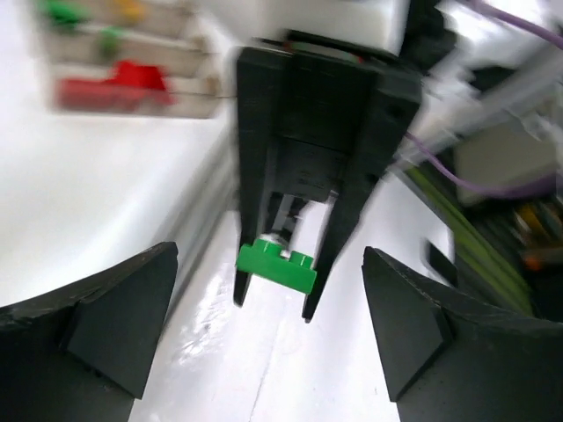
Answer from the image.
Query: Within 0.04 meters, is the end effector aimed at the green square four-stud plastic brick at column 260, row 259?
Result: Yep.
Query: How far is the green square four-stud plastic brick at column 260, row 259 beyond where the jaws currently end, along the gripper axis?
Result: About 0.7 centimeters.
